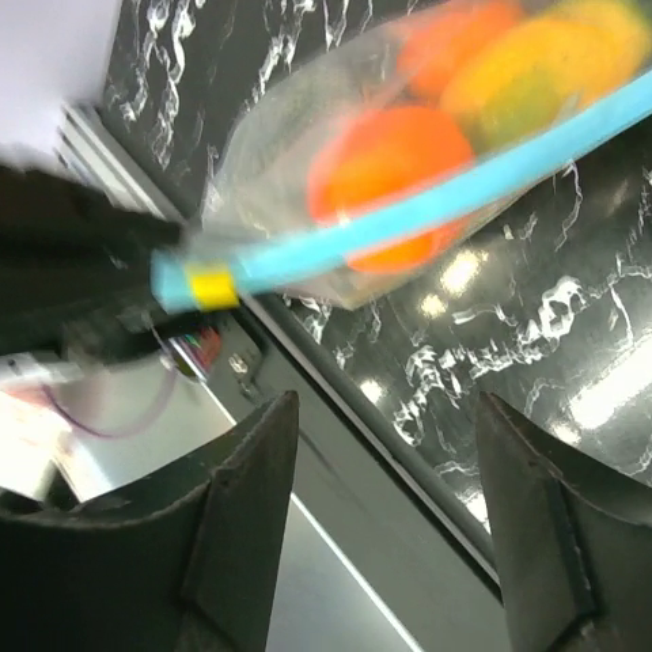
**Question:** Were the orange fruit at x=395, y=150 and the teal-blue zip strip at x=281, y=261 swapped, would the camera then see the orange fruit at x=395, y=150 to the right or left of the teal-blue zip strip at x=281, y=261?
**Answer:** Left

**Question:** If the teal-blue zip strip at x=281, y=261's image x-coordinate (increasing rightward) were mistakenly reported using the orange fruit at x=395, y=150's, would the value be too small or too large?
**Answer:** Too large

